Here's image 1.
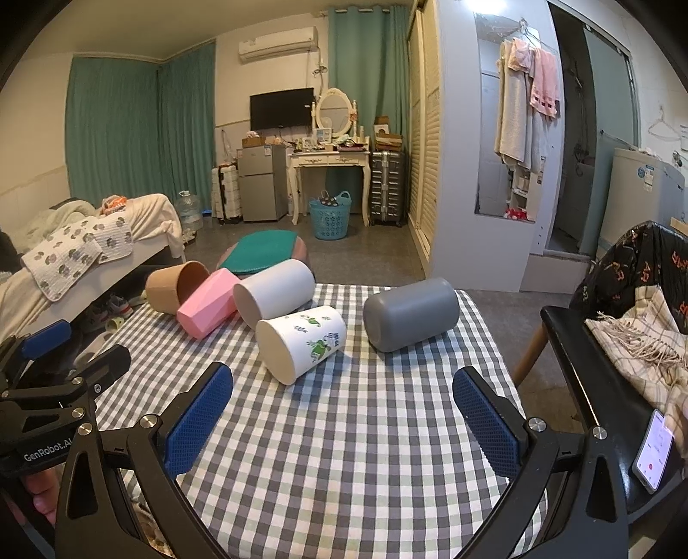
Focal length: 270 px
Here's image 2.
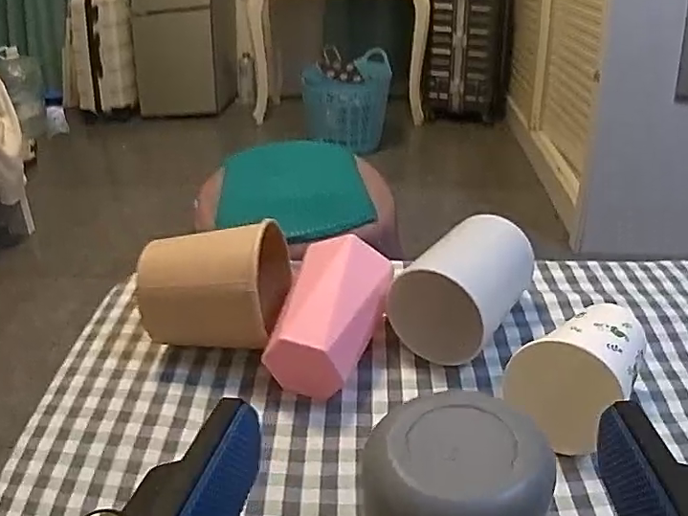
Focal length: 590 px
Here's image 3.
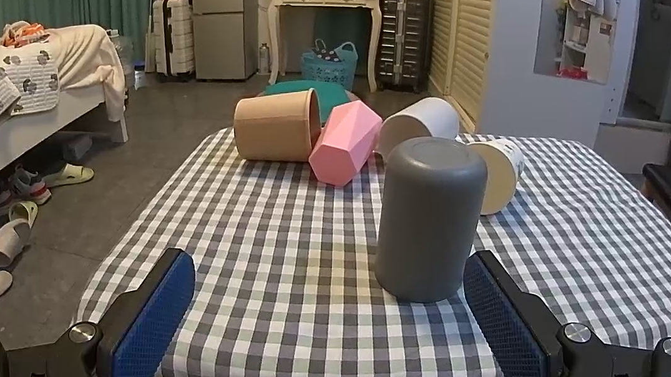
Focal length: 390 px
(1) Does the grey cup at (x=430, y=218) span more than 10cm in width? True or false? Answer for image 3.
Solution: False
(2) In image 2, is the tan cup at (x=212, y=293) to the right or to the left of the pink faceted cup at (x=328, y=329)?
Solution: Left
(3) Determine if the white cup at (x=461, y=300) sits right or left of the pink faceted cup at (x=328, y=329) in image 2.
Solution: Right
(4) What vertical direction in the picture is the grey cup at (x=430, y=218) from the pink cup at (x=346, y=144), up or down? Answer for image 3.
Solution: Down
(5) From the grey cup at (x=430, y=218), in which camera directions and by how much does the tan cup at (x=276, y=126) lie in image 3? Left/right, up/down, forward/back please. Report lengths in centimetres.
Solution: 11.8cm to the left / 6.8cm up / 18.3cm forward
